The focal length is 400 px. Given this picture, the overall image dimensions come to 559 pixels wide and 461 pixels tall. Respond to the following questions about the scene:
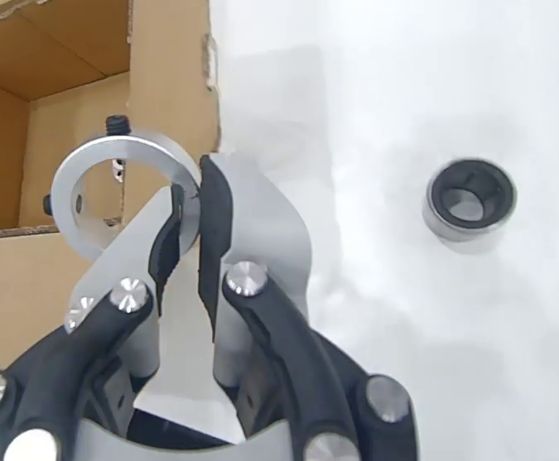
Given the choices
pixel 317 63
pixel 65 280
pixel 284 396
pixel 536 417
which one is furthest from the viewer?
pixel 317 63

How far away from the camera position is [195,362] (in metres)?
0.405

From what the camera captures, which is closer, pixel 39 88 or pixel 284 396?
pixel 284 396

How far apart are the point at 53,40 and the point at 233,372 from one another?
44.2 centimetres

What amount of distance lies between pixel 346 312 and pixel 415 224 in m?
0.097

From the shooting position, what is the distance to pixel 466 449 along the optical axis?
33.7cm

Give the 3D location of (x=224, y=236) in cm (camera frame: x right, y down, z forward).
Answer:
(-1.5, 0.2, 10.4)

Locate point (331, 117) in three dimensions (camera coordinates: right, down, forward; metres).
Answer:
(0.048, -0.111, 0.394)

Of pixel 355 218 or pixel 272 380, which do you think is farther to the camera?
pixel 355 218

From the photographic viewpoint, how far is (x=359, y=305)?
0.371 meters

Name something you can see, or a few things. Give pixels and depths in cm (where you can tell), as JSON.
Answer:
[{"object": "box", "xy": [13, 99], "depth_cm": 46.8}, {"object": "silver metal ring", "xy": [121, 166]}]

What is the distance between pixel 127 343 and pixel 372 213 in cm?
32.0

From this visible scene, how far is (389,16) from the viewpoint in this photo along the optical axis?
1.276ft

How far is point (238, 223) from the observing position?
10.1 cm

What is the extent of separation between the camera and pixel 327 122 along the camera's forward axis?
395mm

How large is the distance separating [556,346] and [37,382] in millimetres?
366

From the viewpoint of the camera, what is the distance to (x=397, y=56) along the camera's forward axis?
1.256 feet

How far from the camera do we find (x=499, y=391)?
13.22 inches
